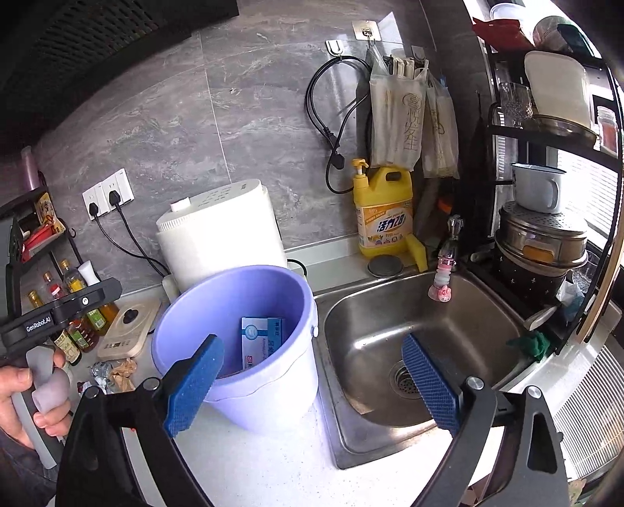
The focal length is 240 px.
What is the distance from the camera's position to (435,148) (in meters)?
0.44

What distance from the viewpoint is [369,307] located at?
513 millimetres

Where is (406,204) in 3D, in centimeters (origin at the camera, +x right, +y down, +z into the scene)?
(21.9, -14.5, 51.2)

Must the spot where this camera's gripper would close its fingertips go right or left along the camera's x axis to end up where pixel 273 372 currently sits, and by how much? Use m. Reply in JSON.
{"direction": "left", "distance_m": 0.032}

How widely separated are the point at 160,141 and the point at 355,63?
1.589ft

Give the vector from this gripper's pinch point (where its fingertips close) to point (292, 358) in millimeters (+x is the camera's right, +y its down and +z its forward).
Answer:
(-17, 40, 61)

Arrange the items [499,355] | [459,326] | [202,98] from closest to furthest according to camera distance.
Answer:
[499,355]
[202,98]
[459,326]

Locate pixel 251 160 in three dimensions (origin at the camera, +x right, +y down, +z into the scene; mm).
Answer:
(-133, -236, 485)

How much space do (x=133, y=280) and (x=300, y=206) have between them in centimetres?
52.6

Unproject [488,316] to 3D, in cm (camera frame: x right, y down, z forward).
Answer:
(36.4, 10.1, 38.7)

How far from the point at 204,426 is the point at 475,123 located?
0.79 metres

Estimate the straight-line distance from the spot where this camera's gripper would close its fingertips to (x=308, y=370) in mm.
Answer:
151

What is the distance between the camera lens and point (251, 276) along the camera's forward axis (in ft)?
1.06

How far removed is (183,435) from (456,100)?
0.86m

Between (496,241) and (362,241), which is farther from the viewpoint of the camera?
(362,241)

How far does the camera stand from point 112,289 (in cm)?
14.3

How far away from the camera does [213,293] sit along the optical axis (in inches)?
12.53

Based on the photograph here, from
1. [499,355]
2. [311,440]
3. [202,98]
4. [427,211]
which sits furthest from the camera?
[427,211]

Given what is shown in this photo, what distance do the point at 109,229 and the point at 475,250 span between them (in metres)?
0.92

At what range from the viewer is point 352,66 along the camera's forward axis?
1.313 ft

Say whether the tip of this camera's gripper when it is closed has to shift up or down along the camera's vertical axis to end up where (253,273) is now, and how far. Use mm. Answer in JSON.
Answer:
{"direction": "up", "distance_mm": 27}

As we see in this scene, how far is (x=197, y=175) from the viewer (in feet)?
1.56

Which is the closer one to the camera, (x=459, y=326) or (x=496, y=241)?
(x=496, y=241)

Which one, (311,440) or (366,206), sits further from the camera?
(366,206)

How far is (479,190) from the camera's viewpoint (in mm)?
433

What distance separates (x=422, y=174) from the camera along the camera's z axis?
53.6cm

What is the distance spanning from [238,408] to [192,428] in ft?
0.54
